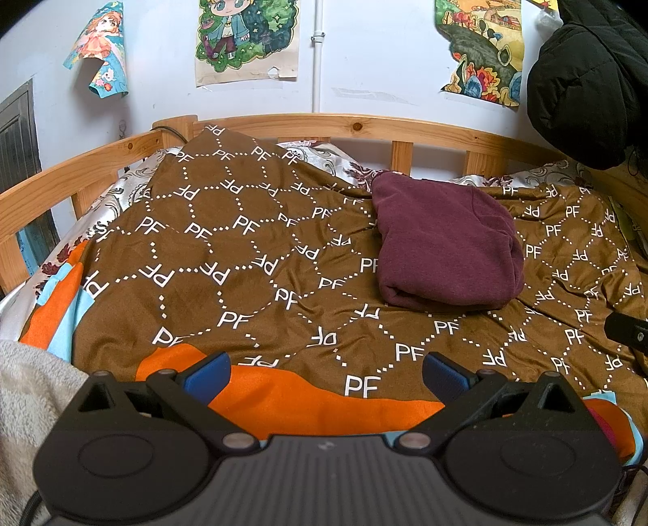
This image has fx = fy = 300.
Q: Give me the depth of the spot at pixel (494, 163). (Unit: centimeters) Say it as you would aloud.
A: sixty-three centimetres
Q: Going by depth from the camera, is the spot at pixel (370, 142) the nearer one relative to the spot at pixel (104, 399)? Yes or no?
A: no
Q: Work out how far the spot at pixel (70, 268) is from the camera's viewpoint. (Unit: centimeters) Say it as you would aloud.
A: twenty-two centimetres
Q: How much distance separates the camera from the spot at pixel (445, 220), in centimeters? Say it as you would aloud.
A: forty centimetres
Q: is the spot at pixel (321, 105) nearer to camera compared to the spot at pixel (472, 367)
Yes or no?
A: no
